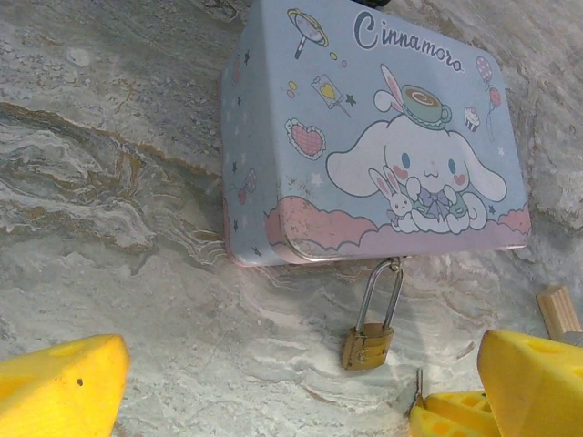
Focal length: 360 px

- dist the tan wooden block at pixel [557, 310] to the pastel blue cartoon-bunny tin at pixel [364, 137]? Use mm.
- 291 mm
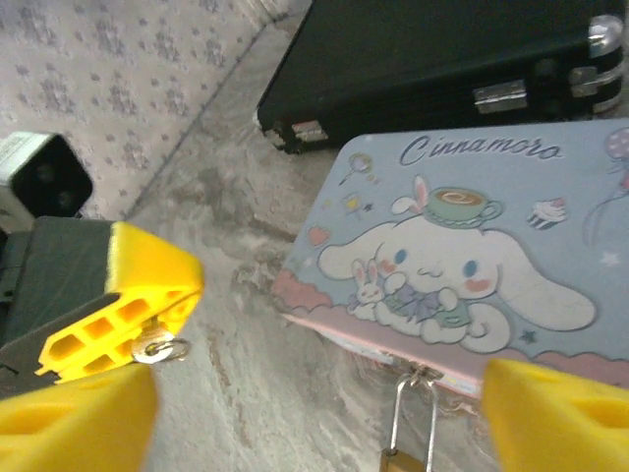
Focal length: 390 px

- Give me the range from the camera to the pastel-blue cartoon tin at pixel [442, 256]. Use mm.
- 179 mm
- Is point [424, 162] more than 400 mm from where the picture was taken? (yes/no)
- no
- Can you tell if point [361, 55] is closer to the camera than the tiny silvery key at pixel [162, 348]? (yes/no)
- no
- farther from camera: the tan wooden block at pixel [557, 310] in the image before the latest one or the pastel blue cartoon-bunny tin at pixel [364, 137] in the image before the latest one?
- the tan wooden block
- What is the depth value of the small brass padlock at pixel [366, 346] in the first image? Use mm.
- 214 mm
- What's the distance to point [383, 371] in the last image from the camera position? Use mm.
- 246 mm
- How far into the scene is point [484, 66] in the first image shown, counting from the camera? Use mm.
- 226 mm
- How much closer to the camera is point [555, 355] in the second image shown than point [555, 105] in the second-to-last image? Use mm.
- 289 mm
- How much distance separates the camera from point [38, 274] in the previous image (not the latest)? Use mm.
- 160 mm
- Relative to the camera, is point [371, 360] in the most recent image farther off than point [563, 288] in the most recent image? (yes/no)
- yes
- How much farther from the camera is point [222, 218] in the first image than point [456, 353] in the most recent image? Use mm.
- 53 mm
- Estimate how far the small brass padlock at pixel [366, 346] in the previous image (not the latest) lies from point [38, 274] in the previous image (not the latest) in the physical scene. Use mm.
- 176 mm
